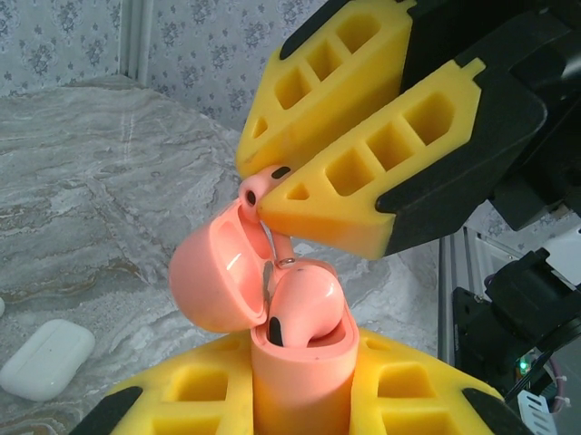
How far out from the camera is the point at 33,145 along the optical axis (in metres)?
0.467

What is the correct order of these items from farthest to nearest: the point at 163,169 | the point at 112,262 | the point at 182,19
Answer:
the point at 182,19
the point at 163,169
the point at 112,262

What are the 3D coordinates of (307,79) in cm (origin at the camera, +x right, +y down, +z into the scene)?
(0.4, -4.0, 10.3)

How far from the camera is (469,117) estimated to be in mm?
78

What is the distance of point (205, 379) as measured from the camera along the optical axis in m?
0.068

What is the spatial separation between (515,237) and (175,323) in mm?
641

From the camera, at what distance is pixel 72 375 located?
0.267 meters

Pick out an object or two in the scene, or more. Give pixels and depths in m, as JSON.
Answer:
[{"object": "orange-pink charging case", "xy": [300, 385], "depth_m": 0.060}]

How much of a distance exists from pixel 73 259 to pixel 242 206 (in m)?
0.335

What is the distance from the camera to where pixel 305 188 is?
0.095 meters

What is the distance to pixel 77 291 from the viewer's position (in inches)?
13.05

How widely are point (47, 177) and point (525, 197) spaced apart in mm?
494

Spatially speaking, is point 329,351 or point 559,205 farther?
point 559,205

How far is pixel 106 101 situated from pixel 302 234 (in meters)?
0.647

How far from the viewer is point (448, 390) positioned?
0.061 m

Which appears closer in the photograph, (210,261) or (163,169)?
(210,261)

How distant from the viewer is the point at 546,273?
13.93 inches

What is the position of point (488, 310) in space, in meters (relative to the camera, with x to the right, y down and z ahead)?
(0.230, 0.110, 0.419)
